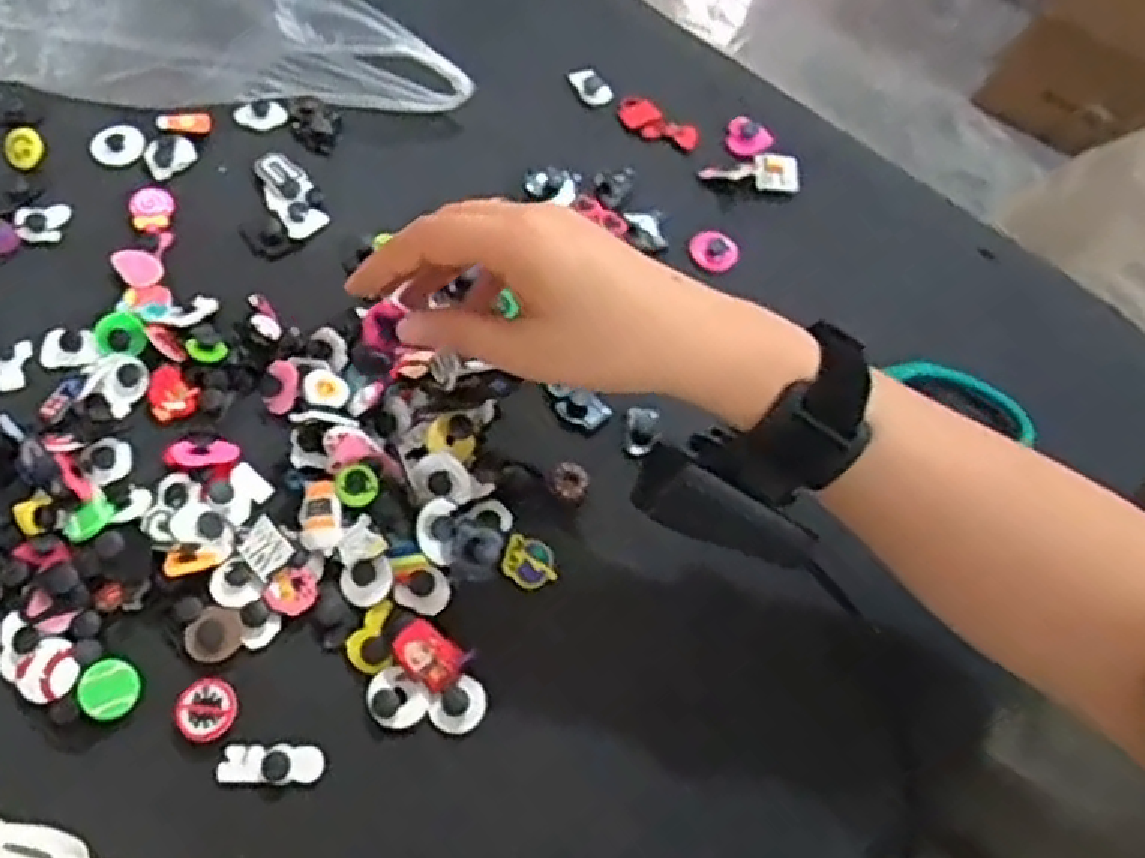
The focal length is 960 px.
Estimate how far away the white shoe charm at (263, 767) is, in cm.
38.7
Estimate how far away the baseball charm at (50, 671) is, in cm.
39.7
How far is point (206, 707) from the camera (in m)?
0.392
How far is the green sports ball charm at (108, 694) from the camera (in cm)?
39.5
